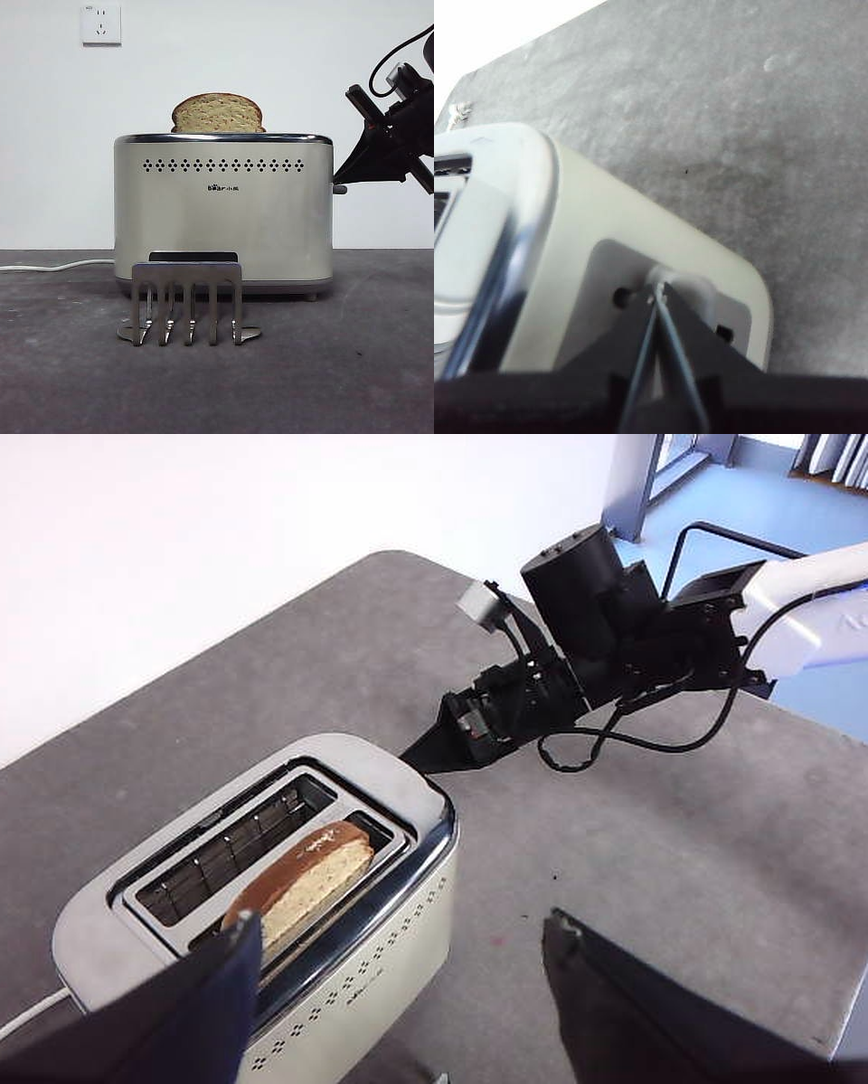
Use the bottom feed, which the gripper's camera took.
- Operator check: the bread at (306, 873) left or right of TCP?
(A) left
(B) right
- A
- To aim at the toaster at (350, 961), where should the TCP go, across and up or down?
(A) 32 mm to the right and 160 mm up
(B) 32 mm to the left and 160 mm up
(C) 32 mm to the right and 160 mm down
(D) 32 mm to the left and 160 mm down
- D
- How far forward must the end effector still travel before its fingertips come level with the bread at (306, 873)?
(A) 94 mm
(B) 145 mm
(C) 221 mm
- C
